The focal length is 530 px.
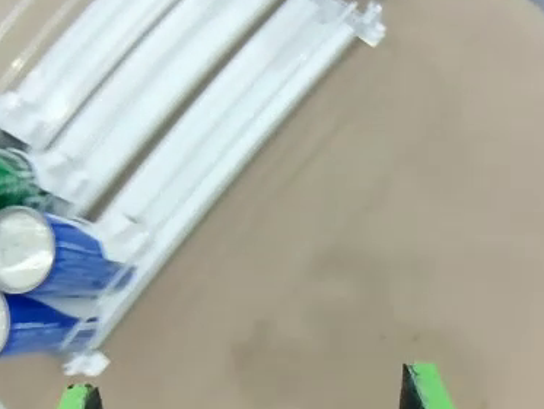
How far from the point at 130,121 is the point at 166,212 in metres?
0.09

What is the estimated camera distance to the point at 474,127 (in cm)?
40.9

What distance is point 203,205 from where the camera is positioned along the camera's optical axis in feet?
1.37

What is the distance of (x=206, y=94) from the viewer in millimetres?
433

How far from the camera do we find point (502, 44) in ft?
1.38

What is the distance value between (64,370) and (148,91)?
240 millimetres

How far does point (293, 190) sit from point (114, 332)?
0.19 meters

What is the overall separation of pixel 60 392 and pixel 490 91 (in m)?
0.45

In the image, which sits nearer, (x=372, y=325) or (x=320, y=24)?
(x=372, y=325)

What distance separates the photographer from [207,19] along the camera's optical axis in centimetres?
44.5

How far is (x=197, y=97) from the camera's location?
43.7 cm

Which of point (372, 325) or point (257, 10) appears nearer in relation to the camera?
point (372, 325)

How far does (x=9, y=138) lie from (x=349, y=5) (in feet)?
0.98

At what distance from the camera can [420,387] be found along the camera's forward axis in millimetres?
125

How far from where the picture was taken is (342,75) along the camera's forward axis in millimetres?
430

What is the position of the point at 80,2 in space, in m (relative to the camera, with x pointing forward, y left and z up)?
(0.474, 0.187, 0.201)

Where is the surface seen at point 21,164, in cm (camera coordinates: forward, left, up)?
(36.2, 18.5, 3.2)

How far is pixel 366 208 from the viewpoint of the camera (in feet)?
1.34

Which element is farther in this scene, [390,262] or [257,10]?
[257,10]

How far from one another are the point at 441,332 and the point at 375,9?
258 mm

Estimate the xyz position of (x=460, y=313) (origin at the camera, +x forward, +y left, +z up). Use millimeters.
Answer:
(385, -145, -82)
